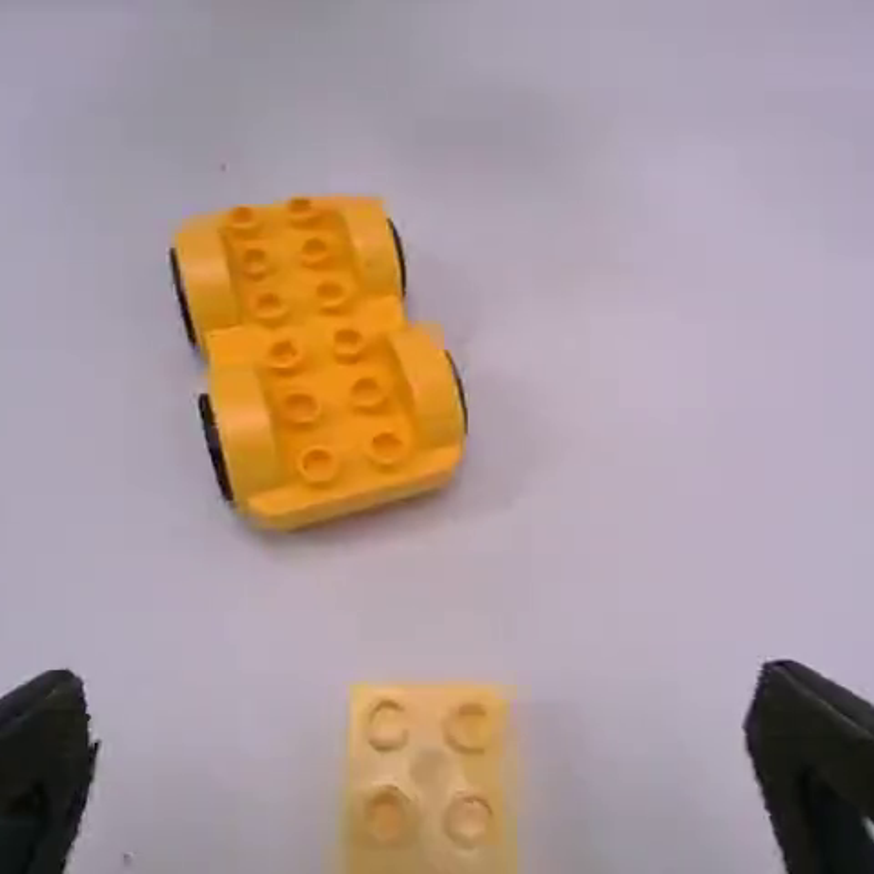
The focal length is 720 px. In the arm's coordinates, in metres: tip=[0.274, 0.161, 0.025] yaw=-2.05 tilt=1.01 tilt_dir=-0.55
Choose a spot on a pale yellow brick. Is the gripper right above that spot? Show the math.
Pale yellow brick: at (432, 778)
Spot straight below the gripper: (395, 762)
Offset right in the picture ≈ 0.007 m
Offset up in the picture ≈ -0.003 m
Picture right, in the arm's axes = (cos(yaw), sin(yaw)) = (cos(-2.05), sin(-2.05)) = (-0.461, -0.887)
Picture up, in the arm's axes = (-sin(yaw), cos(yaw)) = (0.887, -0.461)
Move = offset right × picture right + offset up × picture up = 0.007 × (-0.461, -0.887) + (-0.003) × (0.887, -0.461) = (-0.006, -0.005) m
Goal = tip + move = (0.274, 0.161) + (-0.006, -0.005) = (0.268, 0.156) m
Distance to move = √((-0.006)² + (-0.005)²) = 0.008 m
Lined up (within 0.02 m)? 0.008 < 0.02, so yes
